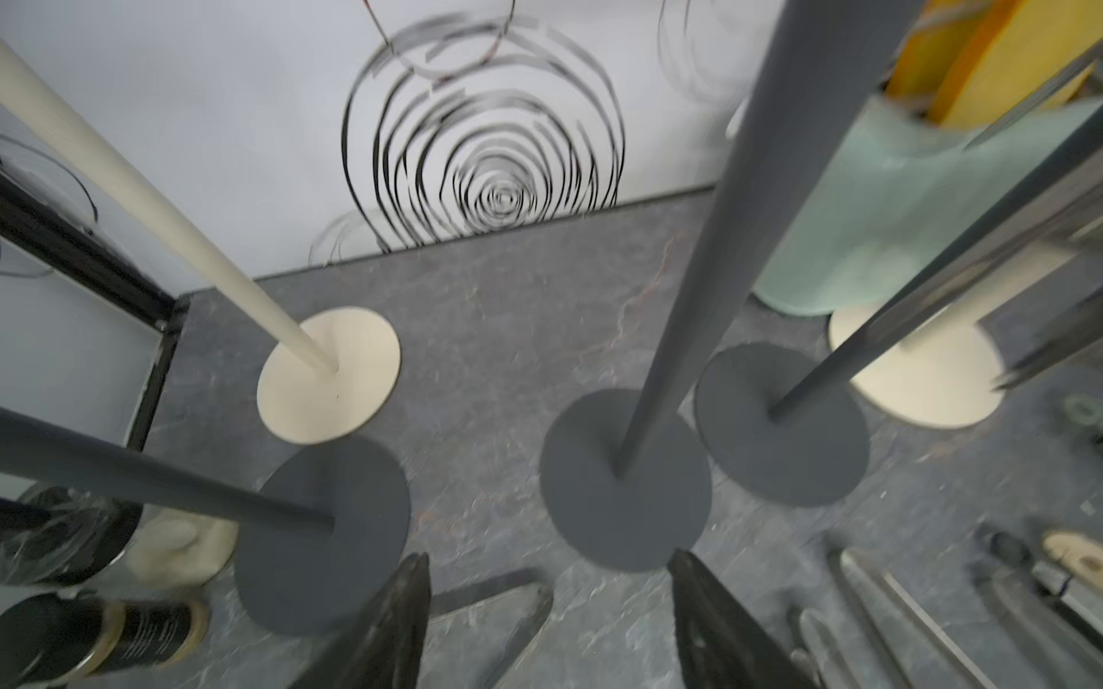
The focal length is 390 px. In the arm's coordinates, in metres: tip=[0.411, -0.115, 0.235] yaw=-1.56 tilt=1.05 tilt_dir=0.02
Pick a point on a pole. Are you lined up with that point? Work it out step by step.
Pole: pixel (139, 199)
Going straight down, the gripper lands at: (555, 600)
Gap right in the picture: about -0.224 m
Gap up in the picture: about 0.172 m
Picture right, in the arm's axes = (cos(yaw), sin(yaw)) = (cos(-1.56), sin(-1.56)) = (0.011, -1.000)
Picture up, in the arm's axes = (-sin(yaw), cos(yaw)) = (1.000, 0.011)
Move = gap right * picture right + gap up * picture up = -0.224 * (0.011, -1.000) + 0.172 * (1.000, 0.011) = (0.170, 0.226) m
New position = tip + move = (0.411, -0.115) + (0.170, 0.226) = (0.581, 0.111) m
Length of the move = sqrt(0.170^2 + 0.226^2) = 0.283 m
Lined up (within 0.02 m)? 0.283 >= 0.02, so no
